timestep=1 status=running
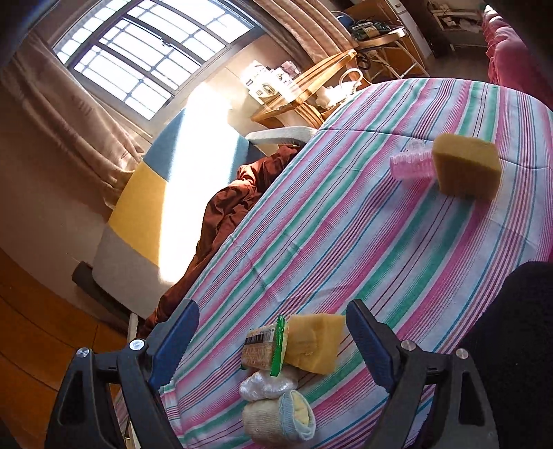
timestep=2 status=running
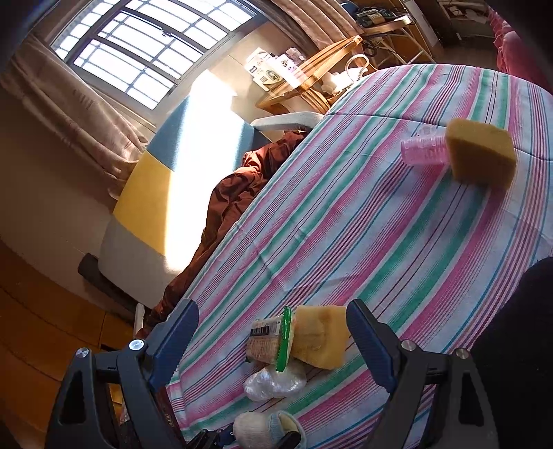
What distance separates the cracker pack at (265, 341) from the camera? 7.6 in
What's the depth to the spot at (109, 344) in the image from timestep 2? 39.0 in
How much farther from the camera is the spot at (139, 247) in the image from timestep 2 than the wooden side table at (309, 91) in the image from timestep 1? 9.9 in
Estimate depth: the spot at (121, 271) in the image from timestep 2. 37.3 in
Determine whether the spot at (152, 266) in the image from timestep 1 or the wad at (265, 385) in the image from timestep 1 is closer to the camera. the wad at (265, 385) in the image from timestep 1
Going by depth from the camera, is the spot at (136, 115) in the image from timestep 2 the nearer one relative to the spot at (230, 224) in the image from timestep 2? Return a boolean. false
